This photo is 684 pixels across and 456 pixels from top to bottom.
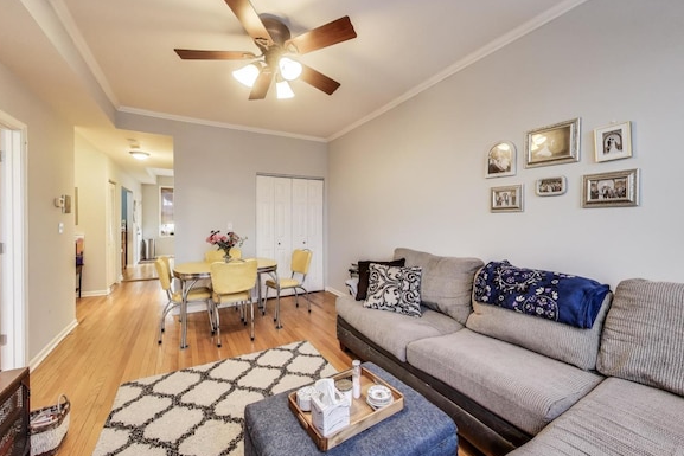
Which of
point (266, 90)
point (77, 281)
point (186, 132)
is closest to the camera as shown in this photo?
point (266, 90)

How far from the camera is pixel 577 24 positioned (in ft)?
6.18

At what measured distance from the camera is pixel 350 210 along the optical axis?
14.6ft

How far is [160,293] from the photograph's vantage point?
506 centimetres

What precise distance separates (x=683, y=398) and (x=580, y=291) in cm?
55

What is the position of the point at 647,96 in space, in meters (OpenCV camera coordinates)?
(1.73, -0.74, 1.62)

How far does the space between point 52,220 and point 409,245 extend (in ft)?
12.2

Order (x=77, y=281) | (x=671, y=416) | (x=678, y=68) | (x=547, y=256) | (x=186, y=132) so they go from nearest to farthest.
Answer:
(x=671, y=416) < (x=678, y=68) < (x=547, y=256) < (x=186, y=132) < (x=77, y=281)

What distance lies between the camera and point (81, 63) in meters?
2.39

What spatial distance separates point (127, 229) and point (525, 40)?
8417mm

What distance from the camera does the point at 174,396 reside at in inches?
83.2

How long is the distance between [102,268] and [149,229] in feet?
15.3

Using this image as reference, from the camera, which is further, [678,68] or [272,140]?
[272,140]

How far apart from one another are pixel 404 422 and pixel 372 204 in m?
2.91

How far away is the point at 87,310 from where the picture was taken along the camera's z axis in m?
4.06

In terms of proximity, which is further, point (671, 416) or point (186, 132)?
point (186, 132)

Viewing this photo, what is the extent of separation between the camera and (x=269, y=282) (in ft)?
12.5

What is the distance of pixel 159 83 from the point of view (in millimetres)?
2985

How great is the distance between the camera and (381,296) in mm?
2593

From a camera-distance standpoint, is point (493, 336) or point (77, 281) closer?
point (493, 336)

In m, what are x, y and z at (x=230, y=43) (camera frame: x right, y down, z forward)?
(-0.91, -1.52, 2.35)

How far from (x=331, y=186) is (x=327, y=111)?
56.1 inches

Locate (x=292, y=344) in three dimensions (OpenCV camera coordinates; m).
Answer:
(-0.50, 1.17, 2.97)
